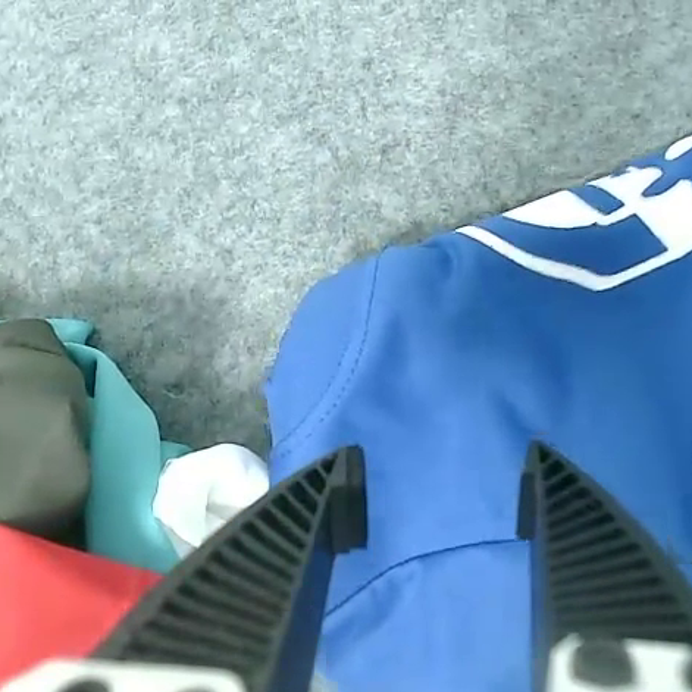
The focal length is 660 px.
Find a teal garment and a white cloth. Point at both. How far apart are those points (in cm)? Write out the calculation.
Teal garment: pixel (130, 454), depth: about 20.0 cm
White cloth: pixel (207, 485), depth: about 19.5 cm
Offset in the image plane: about 2.6 cm
Depth offset = 20.0 - 19.5 = 0.5 cm
Total distance = sqrt(offset in the image plane^2 + depth offset^2) = sqrt(2.6^2 + 0.5^2) = 2.6 cm
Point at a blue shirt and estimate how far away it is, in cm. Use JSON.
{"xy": [664, 319], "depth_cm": 20.4}
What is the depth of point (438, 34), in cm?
24.5
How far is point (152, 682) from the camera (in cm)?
7.2
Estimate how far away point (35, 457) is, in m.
0.17
